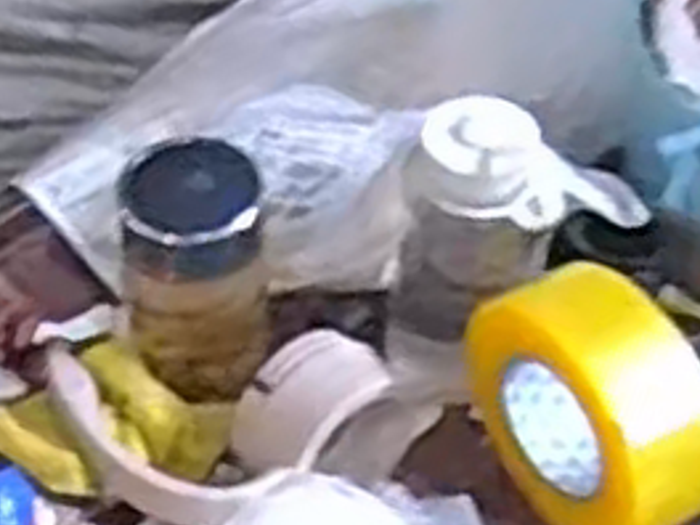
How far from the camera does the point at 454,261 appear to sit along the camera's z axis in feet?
2.925

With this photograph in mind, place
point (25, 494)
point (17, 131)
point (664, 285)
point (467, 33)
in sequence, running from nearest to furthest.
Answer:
1. point (25, 494)
2. point (664, 285)
3. point (467, 33)
4. point (17, 131)

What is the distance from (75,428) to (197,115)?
0.839 ft

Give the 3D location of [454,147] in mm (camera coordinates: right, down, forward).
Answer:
(49, -55, 847)

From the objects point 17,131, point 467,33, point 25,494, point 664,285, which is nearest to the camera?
point 25,494

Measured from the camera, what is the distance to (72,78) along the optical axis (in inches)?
57.82

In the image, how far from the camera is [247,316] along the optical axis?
89.5cm

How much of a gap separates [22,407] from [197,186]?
0.478 ft

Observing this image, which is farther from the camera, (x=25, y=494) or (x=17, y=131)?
(x=17, y=131)

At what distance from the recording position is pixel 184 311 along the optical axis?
0.887 m

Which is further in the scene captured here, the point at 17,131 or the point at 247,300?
the point at 17,131

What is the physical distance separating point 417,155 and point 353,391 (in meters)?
0.119

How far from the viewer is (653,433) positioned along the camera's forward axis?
815 mm

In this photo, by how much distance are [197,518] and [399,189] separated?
0.618 ft

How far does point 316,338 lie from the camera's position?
2.880 feet

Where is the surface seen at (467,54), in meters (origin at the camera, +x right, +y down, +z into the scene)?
(0.070, -0.125, 1.069)

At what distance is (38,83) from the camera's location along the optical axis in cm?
146.6

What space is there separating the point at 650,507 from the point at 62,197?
0.394 m

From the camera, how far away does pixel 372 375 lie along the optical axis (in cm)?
86.1

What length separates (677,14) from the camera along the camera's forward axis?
0.931 metres

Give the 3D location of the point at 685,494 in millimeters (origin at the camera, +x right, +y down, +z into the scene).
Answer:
(153, 107, 841)

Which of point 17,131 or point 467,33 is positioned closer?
point 467,33

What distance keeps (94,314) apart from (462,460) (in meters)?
0.212
